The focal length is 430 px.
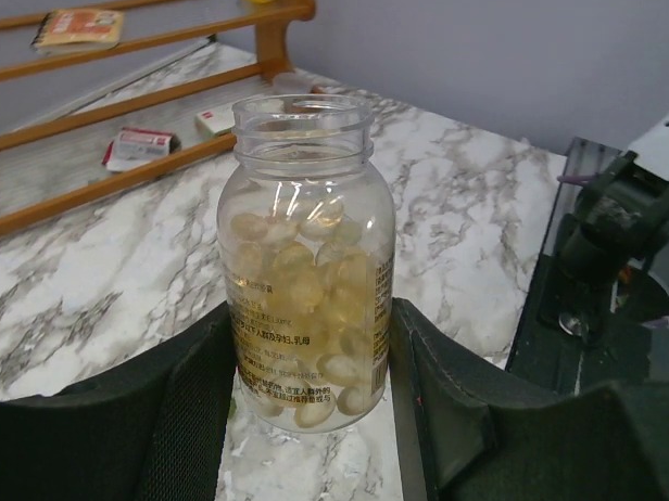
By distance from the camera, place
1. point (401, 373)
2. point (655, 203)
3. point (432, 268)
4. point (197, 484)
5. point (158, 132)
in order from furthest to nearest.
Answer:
point (158, 132) > point (432, 268) > point (655, 203) > point (401, 373) > point (197, 484)

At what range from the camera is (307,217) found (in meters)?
0.104

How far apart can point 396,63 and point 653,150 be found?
1.575ft

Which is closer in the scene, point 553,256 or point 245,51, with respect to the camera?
point 553,256

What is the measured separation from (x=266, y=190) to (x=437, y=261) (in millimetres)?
420

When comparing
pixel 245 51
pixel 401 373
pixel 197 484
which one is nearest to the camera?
pixel 197 484

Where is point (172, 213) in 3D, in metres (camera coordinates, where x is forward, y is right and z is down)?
(0.524, -0.200, -0.046)

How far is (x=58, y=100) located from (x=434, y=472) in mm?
772

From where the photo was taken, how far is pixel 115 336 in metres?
0.404

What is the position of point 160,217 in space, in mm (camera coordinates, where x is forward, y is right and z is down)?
(516, -212, -40)

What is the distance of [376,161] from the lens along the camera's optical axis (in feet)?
2.067

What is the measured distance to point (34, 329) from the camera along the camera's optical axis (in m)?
0.402

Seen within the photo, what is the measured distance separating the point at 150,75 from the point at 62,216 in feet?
1.225

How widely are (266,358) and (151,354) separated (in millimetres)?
33

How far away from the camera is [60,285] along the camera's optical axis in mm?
438

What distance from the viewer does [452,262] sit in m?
0.502

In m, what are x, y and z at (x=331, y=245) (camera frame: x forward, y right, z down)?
(0.106, -0.001, -0.001)

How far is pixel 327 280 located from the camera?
0.108 metres

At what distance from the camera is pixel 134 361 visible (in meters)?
0.091

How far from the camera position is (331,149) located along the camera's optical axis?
103 millimetres

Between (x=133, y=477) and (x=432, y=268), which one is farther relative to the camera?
(x=432, y=268)

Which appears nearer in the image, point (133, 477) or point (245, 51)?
point (133, 477)
